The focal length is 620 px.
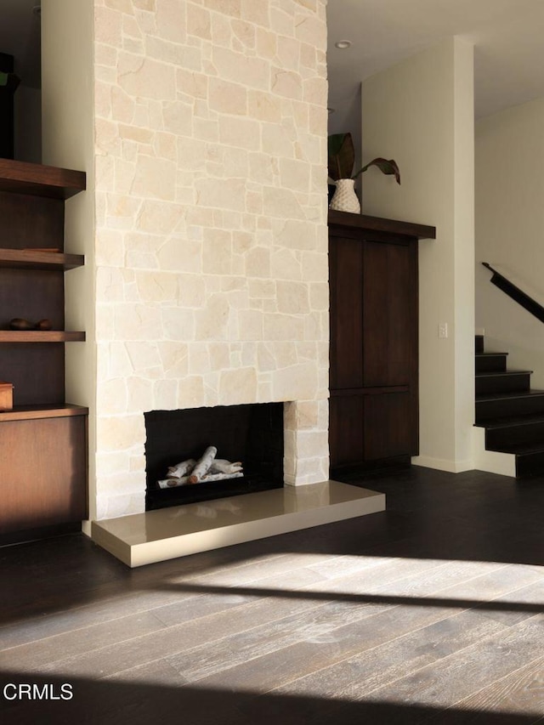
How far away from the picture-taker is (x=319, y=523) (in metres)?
3.55

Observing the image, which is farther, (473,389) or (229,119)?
(473,389)

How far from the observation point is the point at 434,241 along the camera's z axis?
5090mm

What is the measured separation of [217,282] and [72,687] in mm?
2357

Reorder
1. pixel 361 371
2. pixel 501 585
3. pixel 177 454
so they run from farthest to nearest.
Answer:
pixel 361 371 > pixel 177 454 > pixel 501 585

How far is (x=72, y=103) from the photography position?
3539mm

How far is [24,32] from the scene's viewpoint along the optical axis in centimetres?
464

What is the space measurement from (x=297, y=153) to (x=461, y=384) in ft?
7.46

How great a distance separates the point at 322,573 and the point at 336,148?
3.53 metres

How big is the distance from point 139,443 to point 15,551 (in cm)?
82

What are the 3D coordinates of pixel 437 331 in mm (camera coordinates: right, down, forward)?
(1362, -252, 5090)

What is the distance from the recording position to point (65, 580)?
270cm

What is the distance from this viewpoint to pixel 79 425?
11.0 ft

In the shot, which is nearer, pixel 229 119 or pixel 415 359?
pixel 229 119

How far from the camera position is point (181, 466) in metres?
3.94

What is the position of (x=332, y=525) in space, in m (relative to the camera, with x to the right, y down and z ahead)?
(0.35, 0.94, 3.54)

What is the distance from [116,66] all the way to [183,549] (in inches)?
101

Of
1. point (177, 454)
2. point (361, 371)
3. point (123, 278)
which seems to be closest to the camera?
point (123, 278)

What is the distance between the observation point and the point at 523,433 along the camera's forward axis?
17.0 feet

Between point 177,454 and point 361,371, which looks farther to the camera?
point 361,371

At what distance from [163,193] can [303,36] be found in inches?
61.8

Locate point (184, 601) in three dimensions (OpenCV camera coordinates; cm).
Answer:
(-36, 97, 250)

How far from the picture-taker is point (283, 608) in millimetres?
2426
